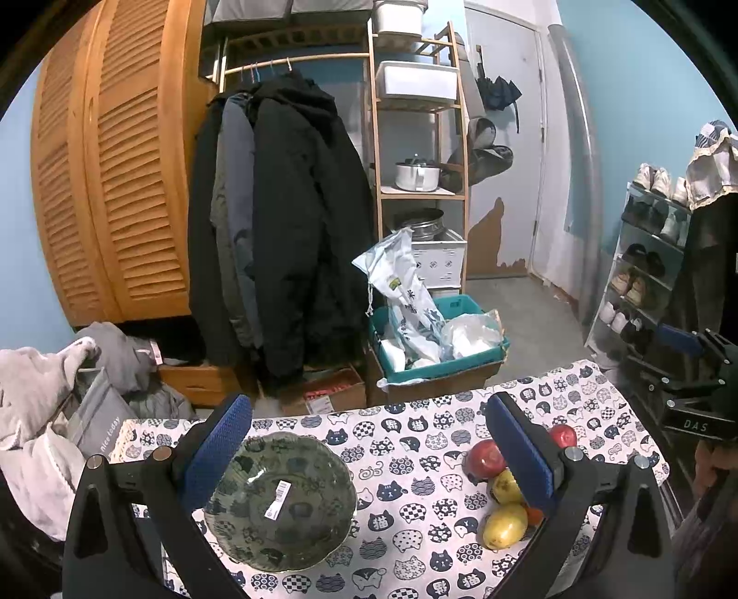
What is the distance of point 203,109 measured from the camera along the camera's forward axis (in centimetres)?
52.5

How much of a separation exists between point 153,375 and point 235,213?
69.8 centimetres

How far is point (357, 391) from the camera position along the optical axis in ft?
2.840

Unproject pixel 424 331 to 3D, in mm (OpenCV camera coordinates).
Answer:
(151, 54, 732)

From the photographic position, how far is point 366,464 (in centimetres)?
41.6

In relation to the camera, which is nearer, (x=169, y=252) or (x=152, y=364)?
(x=169, y=252)

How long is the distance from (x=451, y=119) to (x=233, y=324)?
1.077 m

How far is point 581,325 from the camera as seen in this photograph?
1.348 metres

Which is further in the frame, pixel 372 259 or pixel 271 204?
pixel 372 259

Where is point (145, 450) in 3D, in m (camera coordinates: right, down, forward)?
(-0.449, 0.283, 0.387)

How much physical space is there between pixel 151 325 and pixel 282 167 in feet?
2.586

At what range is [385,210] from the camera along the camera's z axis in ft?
3.496

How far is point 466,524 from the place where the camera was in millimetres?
318

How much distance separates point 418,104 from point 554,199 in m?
1.354

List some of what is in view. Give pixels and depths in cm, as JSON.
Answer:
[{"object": "wooden shelf", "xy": [423, 196], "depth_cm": 81.1}, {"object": "bowl", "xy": [280, 500], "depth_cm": 36.9}]

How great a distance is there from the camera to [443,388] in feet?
2.315

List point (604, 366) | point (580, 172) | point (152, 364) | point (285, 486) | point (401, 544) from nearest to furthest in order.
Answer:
point (401, 544), point (285, 486), point (152, 364), point (604, 366), point (580, 172)

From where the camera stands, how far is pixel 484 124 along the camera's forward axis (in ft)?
2.492
